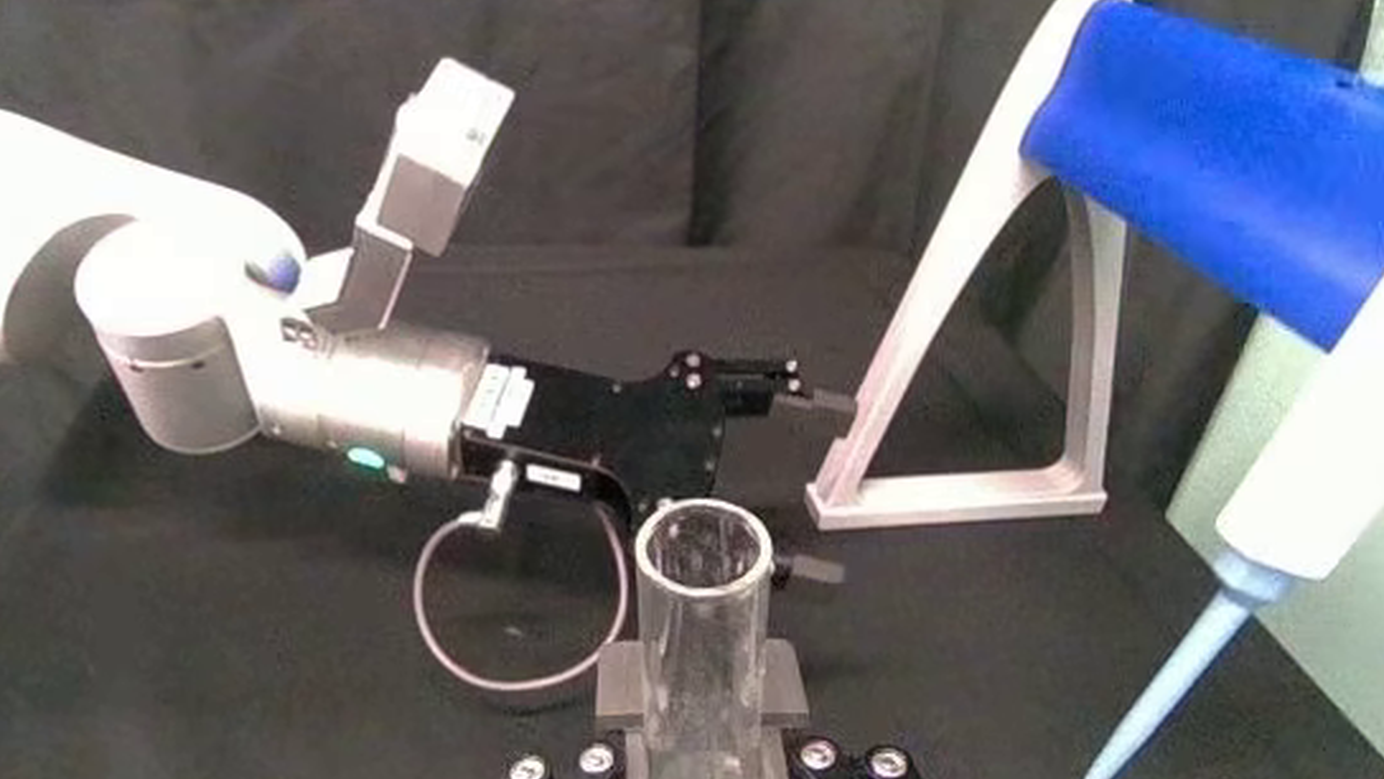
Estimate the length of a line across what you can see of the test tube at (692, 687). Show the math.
True span ≈ 1.5 cm
Edge pixels: (644, 687), (761, 687)
Span in the image = 761 − 644 = 117 px
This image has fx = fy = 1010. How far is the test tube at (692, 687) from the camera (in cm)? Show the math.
Distance from the camera = focal length × true span ÷ span in the image = 1010 × 1.5 ÷ 117 = 12.9 cm
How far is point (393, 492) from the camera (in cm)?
53.5
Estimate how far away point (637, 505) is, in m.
0.364
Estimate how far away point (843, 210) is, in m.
0.859
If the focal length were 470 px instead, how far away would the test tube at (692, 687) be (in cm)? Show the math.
Distance from the camera = focal length × true span ÷ span in the image = 470 × 1.5 ÷ 117 = 6.0 cm
